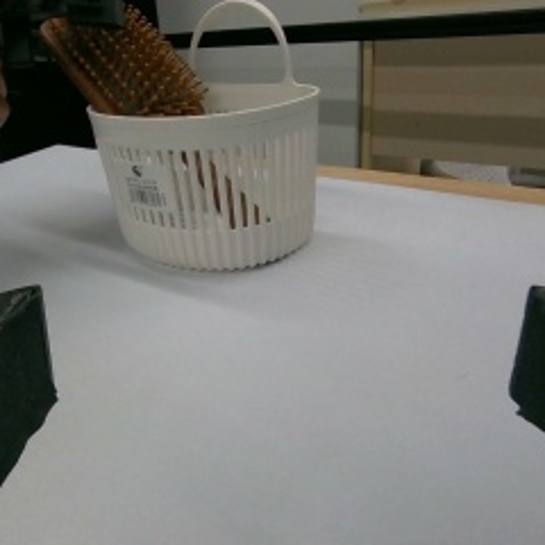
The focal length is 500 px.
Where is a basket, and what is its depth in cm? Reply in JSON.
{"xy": [210, 175], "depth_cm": 28.8}
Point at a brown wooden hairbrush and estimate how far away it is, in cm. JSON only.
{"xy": [123, 66], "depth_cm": 33.4}
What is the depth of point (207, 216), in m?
0.301
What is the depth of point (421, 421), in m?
0.198
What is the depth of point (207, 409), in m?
0.215
